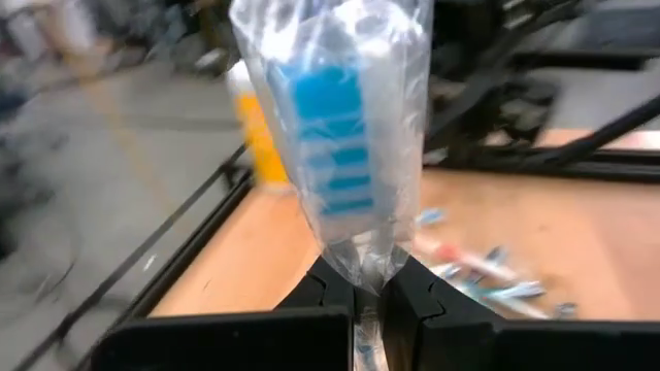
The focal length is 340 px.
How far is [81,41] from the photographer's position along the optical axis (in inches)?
200.64

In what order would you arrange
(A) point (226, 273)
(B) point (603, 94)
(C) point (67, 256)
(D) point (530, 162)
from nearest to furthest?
(A) point (226, 273) → (D) point (530, 162) → (B) point (603, 94) → (C) point (67, 256)

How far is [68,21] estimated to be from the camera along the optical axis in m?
4.91

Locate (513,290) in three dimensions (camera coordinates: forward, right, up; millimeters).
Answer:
(369, 201, -113)

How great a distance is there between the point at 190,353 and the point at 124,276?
1.98 meters

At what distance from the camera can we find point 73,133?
3289 millimetres

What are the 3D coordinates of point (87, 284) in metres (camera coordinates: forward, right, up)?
(1.652, -1.227, -0.481)

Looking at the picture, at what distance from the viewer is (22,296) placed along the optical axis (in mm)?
1642

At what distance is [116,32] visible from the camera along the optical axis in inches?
196.62

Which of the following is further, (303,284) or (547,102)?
(547,102)

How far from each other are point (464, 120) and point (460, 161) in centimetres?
33.9

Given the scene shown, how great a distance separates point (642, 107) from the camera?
17.65 inches

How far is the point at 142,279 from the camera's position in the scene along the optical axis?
5.382ft

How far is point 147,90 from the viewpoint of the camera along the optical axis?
4.21 meters

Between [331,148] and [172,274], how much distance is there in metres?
0.46

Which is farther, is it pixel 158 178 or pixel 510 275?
pixel 158 178

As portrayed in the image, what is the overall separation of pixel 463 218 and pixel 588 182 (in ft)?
0.71

